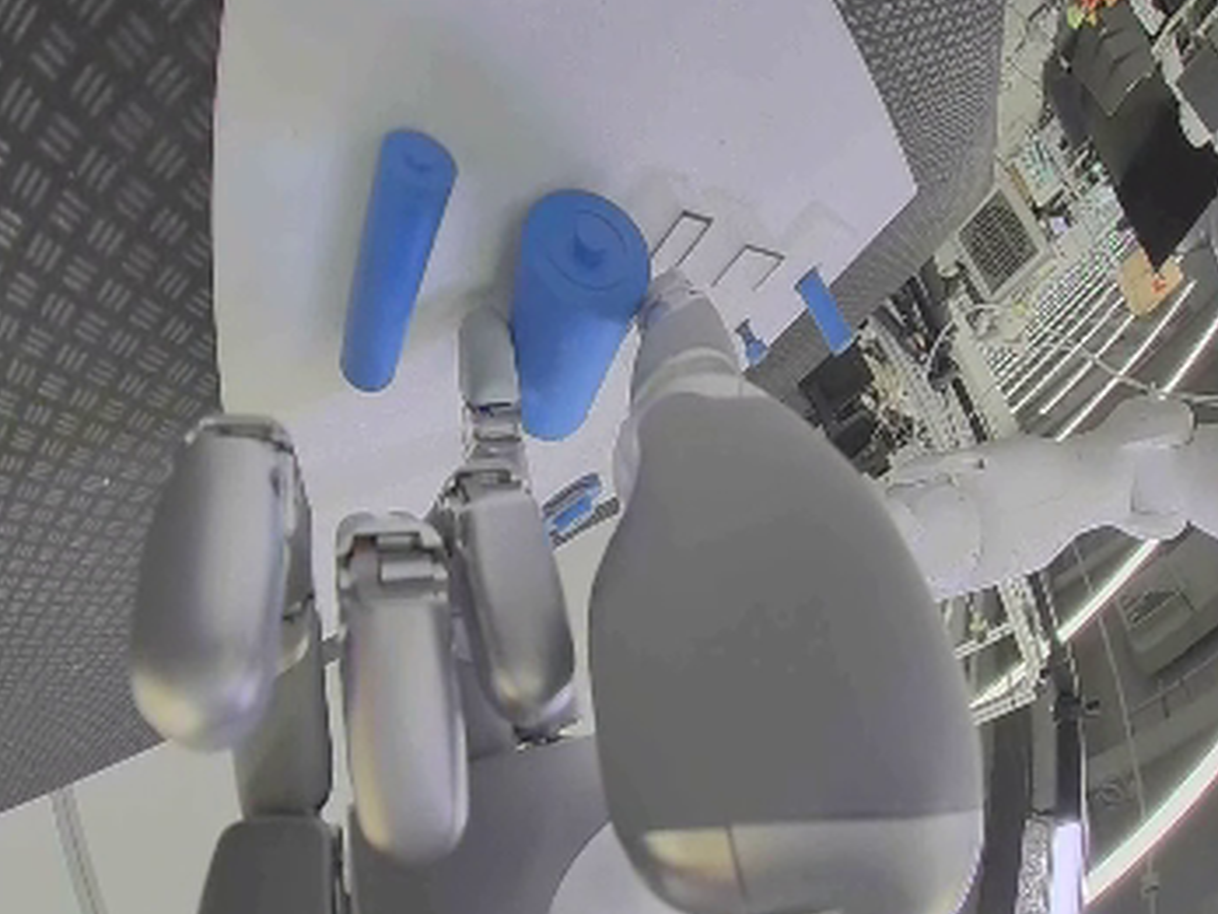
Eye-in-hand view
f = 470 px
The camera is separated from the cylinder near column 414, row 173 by 3 inches.
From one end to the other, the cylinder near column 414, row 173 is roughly 2 inches.
